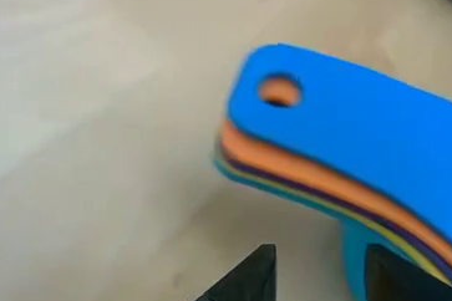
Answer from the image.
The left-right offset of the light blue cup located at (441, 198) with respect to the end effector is 3cm to the right.
